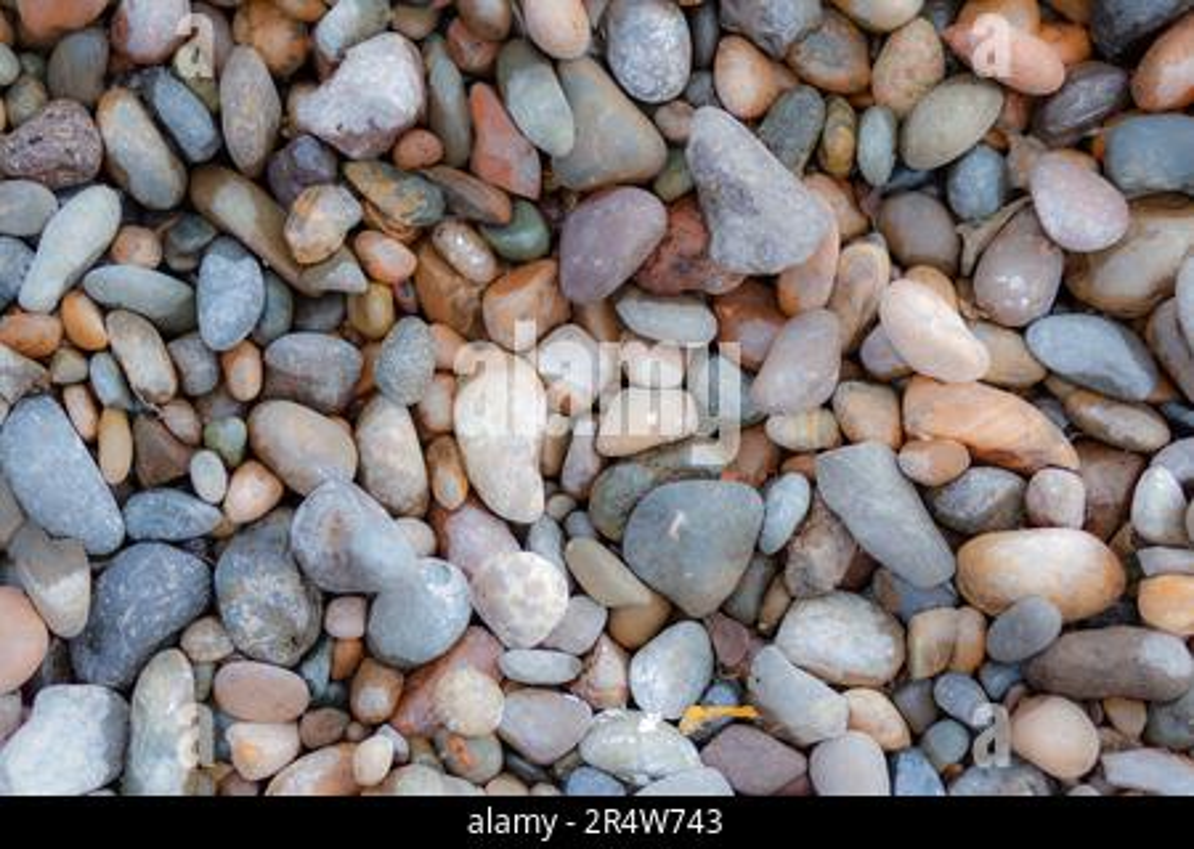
[request] Give me a length estimate for the pebble at (x=1041, y=571).
A. 23 mm
B. 49 mm
[reply] B. 49 mm
[request] How broad is the flat oval stone at (x=988, y=425)?
A. 100 mm
B. 21 mm
C. 10 mm
D. 46 mm
[reply] B. 21 mm
[request] Estimate the bluish gray stone at (x=266, y=595)'s real width, not how big it looks in the image.
A. 29 mm
B. 52 mm
C. 16 mm
D. 9 mm
[reply] A. 29 mm
[request] Looking at the large pebble at (x=502, y=433), how wide is it?
[reply] 27 mm.
[request] Report the depth value at the large pebble at (x=502, y=433).
A. 711 mm
B. 3396 mm
C. 1554 mm
D. 325 mm
[reply] A. 711 mm
[request] Please, the length of the bluish gray stone at (x=266, y=595)?
A. 42 mm
B. 21 mm
[reply] A. 42 mm
[request] What is the longest dimension of the large pebble at (x=502, y=433)?
A. 307 mm
B. 94 mm
C. 52 mm
D. 169 mm
[reply] C. 52 mm
[request] I need the length of the flat oval stone at (x=988, y=425).
A. 54 mm
B. 25 mm
[reply] A. 54 mm
